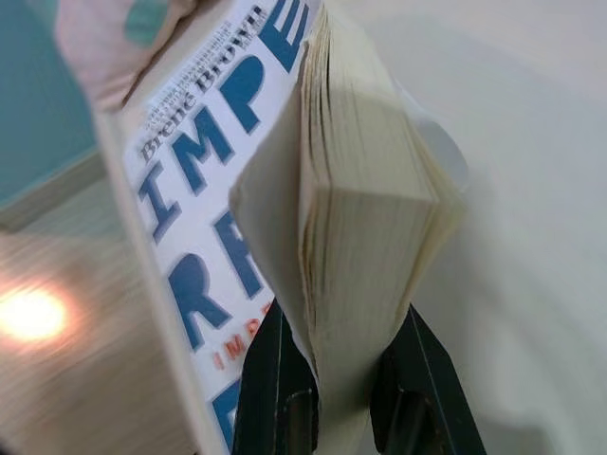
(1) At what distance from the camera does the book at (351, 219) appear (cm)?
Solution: ~6.0 centimetres
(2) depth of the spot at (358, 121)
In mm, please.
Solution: ~71 millimetres
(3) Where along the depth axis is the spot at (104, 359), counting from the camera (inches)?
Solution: ~29.2 inches
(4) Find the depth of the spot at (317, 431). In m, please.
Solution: ~0.070 metres
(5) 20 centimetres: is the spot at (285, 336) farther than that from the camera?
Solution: No
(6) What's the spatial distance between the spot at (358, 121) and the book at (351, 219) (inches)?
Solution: ~0.8 inches
